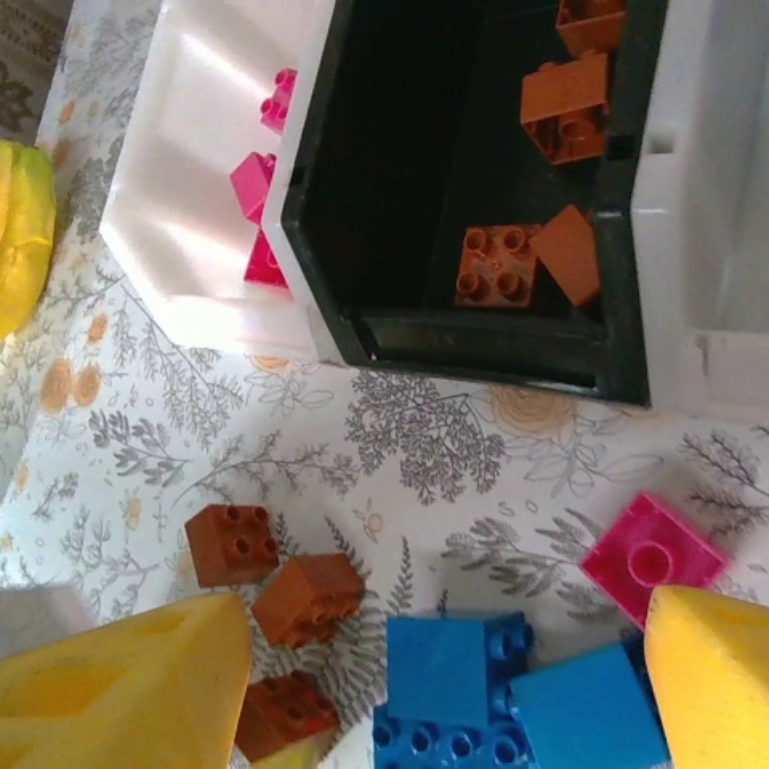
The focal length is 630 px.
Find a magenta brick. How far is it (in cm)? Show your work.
Location: (651, 548)
Opposite edges: (616, 600), (689, 524)
Size in pixels = √((689 - 616)² + (600 - 524)²) = 105 px
Physical size ≈ 3.2 cm
Distance from the camera = focal length · physical size / size in pixels = 630 · 3.2 / 105 = 19.2 cm
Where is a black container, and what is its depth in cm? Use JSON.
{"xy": [415, 152], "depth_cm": 25.3}
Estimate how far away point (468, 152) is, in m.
0.271
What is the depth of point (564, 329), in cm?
18.7
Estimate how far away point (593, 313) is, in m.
0.200
